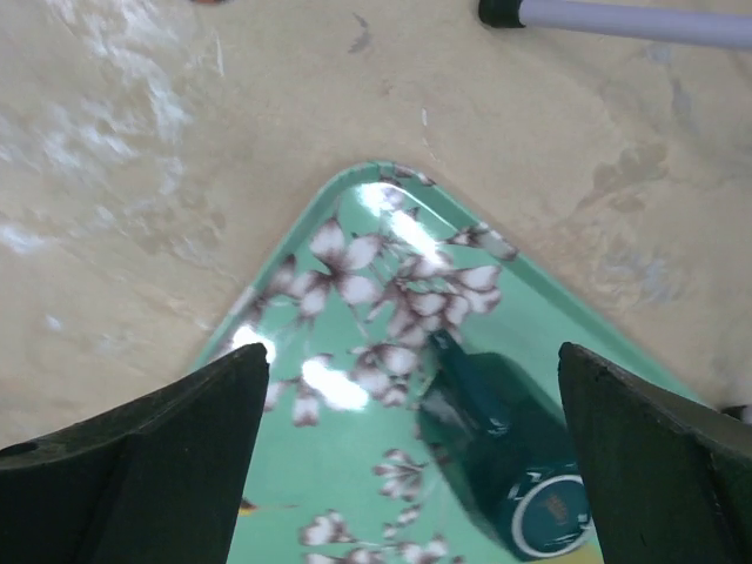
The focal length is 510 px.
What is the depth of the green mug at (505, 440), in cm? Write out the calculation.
Real size ≈ 6.2 cm
Edges: (460, 472), (548, 410)
Size in the image = √((548 − 460)² + (472 − 410)²) = 108 px
Depth = focal length × real size ÷ size in the image = 510 × 6.2 ÷ 108 = 29.3 cm
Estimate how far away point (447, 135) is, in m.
0.303
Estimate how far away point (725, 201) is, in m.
0.366
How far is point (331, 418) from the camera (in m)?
0.328
